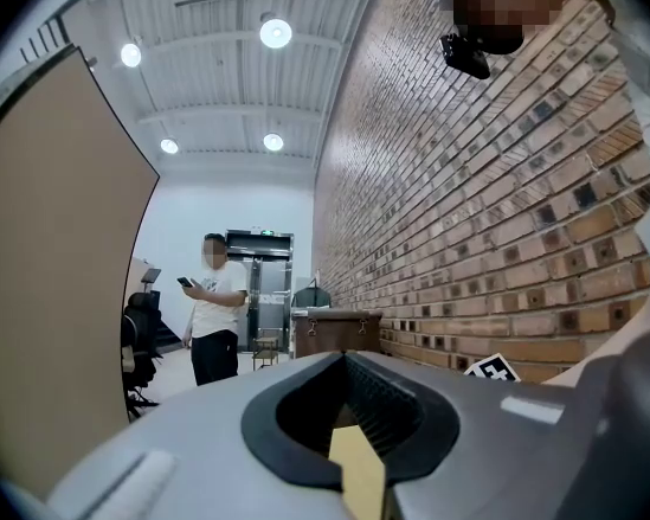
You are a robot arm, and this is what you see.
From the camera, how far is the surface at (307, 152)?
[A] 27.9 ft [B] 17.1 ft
[B] 17.1 ft
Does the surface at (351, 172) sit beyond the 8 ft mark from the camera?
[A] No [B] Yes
[A] No
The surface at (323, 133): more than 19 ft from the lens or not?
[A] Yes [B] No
[B] No
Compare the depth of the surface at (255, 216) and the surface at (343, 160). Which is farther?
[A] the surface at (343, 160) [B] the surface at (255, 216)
[B] the surface at (255, 216)
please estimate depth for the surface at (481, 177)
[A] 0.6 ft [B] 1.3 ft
[B] 1.3 ft
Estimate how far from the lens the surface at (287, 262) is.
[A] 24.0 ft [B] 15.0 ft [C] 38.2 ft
[B] 15.0 ft
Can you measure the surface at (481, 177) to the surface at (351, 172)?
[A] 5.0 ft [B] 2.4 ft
[A] 5.0 ft
